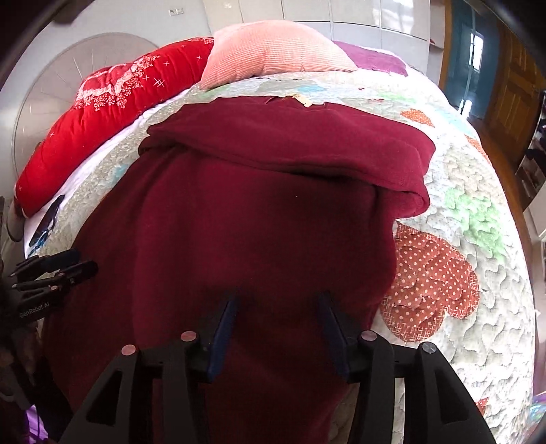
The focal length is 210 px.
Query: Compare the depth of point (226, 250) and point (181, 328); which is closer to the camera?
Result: point (181, 328)
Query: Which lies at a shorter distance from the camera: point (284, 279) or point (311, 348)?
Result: point (311, 348)
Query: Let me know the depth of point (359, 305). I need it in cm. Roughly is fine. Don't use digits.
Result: eleven centimetres
